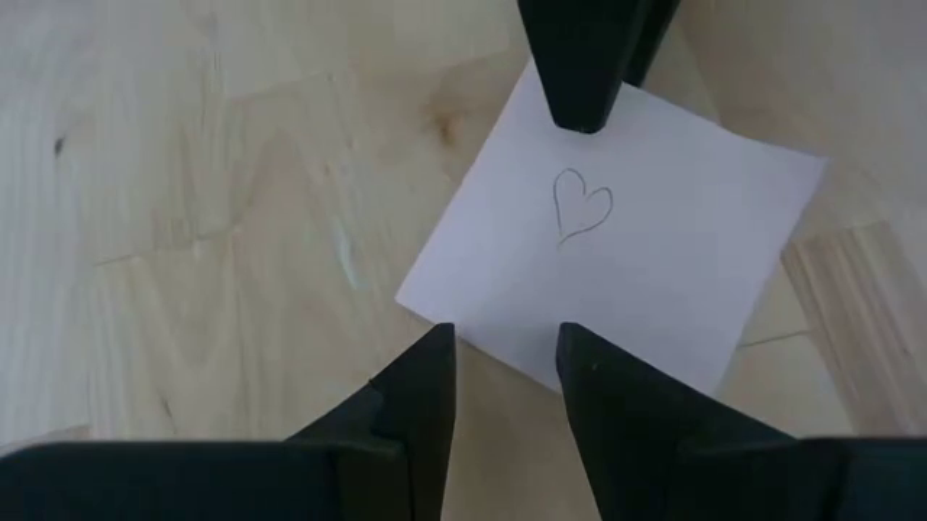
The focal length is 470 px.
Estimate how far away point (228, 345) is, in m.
0.113
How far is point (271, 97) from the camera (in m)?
0.127
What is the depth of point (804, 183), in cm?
10.2
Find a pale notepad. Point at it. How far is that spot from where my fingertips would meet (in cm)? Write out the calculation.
Where the fingertips would meet: pixel (510, 346), depth ≈ 11.0 cm
Pale notepad: pixel (613, 230), depth ≈ 10.6 cm
Forward = object depth − fingertip depth = 10.6 − 11.0 = -0.4 cm
Right of the fingertips ≈ 2.3 cm
Down from the fingertips ≈ -2.7 cm
Total distance = √(forward² + right² + down²) = √((-0.4)² + 2.3² + (-2.7)²) = 3.6 cm
